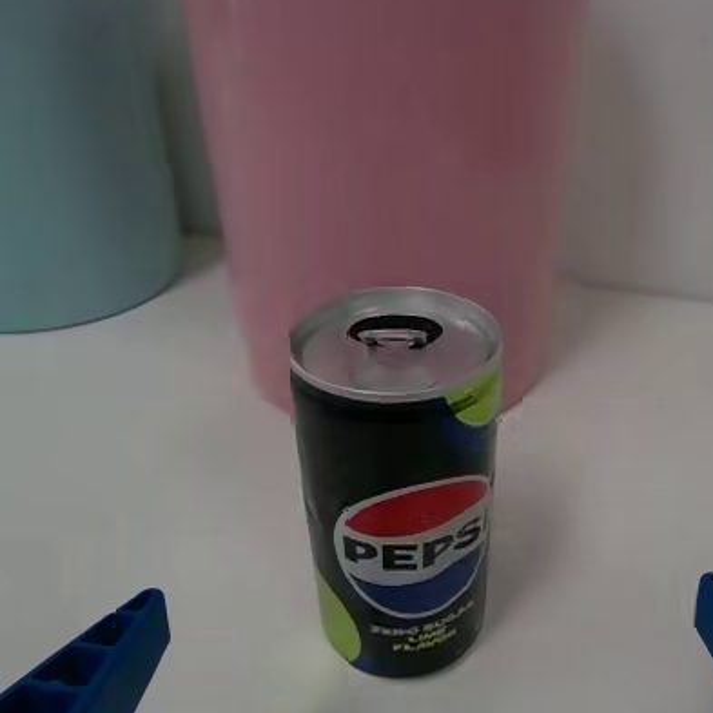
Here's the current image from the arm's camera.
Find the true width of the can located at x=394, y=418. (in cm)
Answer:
4.8 cm
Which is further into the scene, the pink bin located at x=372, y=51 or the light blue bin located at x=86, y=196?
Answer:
the light blue bin
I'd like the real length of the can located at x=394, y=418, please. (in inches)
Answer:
4.4 in
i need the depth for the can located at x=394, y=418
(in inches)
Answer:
6.2 in
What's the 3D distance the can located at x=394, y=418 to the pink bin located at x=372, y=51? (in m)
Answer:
0.133 m
